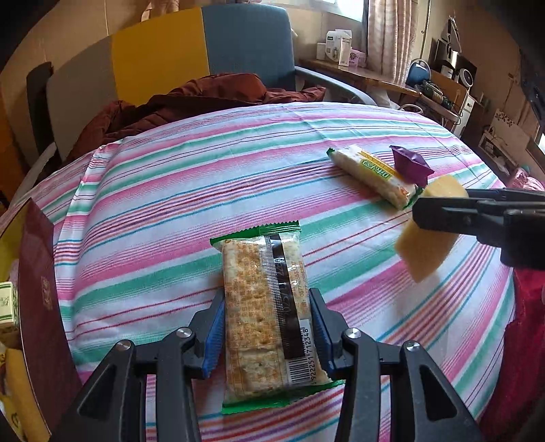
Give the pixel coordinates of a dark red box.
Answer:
[41,299]

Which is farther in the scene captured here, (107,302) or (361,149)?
(361,149)

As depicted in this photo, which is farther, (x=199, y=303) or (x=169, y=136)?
(x=169, y=136)

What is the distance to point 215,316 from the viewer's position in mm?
89

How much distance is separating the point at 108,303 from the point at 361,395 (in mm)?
160

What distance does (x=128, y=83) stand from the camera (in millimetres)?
495

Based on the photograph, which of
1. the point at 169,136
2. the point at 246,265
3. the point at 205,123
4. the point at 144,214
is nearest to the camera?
the point at 246,265

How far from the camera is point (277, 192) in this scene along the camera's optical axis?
0.610ft

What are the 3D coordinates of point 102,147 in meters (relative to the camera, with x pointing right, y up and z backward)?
(-0.300, 0.165, -0.266)

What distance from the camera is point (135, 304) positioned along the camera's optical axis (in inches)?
4.62

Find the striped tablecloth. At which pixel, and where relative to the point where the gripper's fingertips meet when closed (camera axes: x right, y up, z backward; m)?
[204,177], offset (-0.064, 0.096, -0.067)

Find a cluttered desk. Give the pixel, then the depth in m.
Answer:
[374,74], 0.779 m

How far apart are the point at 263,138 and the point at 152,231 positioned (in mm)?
177

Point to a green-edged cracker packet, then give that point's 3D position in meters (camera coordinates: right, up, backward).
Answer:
(264, 306), at (-0.002, -0.034, -0.101)

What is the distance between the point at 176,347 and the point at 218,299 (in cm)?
4.0

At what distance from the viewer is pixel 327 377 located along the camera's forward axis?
0.079 metres

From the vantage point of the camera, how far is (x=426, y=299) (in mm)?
122

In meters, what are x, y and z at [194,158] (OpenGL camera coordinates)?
(-0.084, 0.091, -0.219)

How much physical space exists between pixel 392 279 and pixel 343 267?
0.041m

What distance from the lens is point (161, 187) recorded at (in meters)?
0.189

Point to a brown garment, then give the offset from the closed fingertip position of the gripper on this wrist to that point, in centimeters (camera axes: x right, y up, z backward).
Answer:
(191, 101), offset (-16.0, 32.0, -22.0)

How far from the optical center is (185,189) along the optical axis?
0.186 meters

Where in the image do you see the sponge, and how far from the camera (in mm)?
(429, 234), 96 mm
